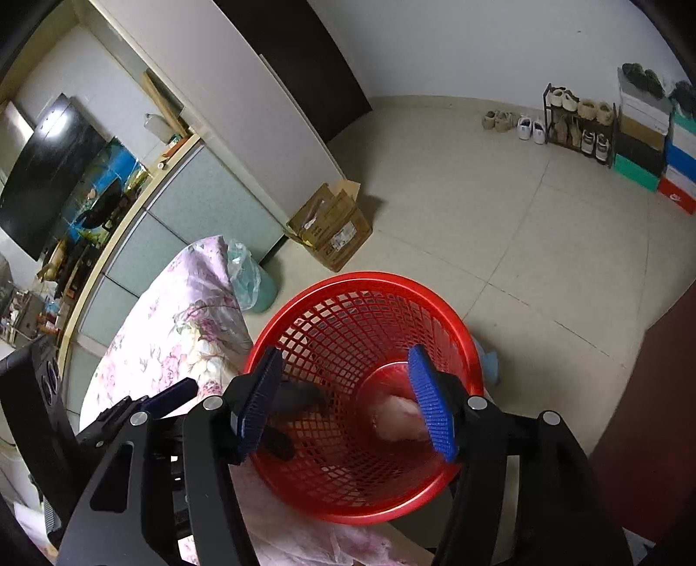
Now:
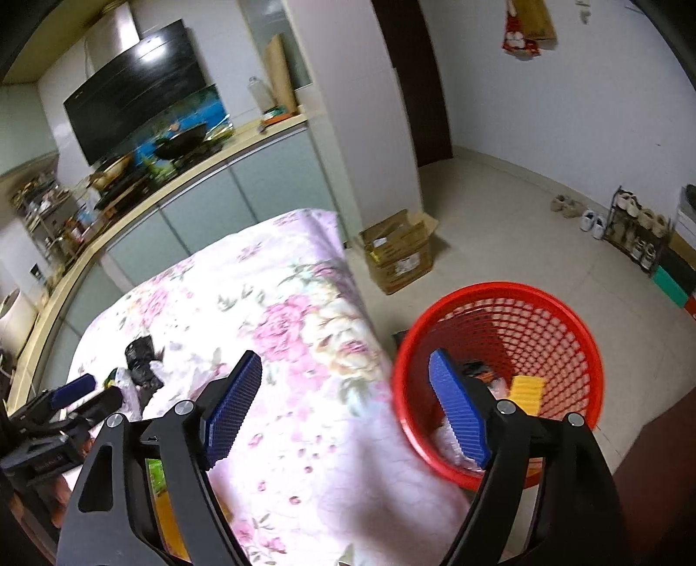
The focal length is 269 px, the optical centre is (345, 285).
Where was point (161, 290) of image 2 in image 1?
[112, 362]
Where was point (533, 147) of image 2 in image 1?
[446, 74]
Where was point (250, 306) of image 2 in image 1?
[154, 363]
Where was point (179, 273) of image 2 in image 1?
[118, 343]
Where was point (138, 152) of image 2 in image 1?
[72, 228]
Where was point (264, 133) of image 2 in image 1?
[166, 167]
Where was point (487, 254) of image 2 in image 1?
[425, 197]
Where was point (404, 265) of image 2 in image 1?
[340, 239]
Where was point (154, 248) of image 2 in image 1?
[116, 311]
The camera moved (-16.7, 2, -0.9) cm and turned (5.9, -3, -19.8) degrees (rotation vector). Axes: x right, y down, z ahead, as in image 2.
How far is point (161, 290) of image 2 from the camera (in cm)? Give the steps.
Match in image 1: (112, 362)
Lens distortion: too large to triangulate
Estimated depth ≈ 41.3 cm
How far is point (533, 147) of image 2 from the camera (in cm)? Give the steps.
Match in image 1: (446, 74)
Lens distortion: too large to triangulate
Estimated depth ≈ 134.1 cm
